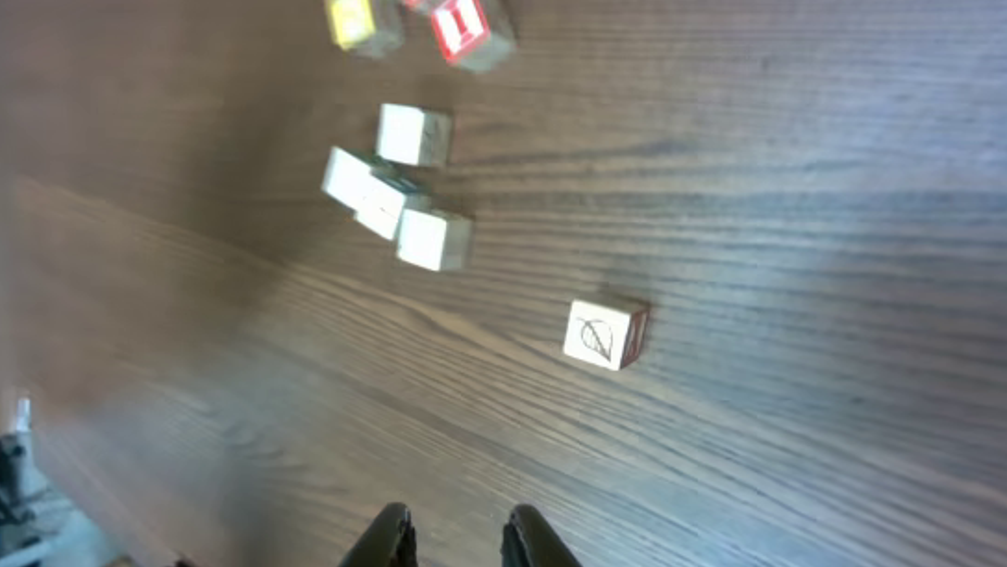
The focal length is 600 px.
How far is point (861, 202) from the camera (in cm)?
24.8
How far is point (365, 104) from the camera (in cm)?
39.6
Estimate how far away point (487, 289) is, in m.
0.36
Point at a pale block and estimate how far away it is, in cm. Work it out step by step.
Location: (606, 319)
Edges: (599, 365), (612, 299)
Apparent span = sqrt((612 - 599)^2 + (365 - 299)^2) = 67 px
Physical span: about 3.3 cm
Distance = focal length * physical span / apparent span = 600 * 3.3 / 67 = 29.6 cm
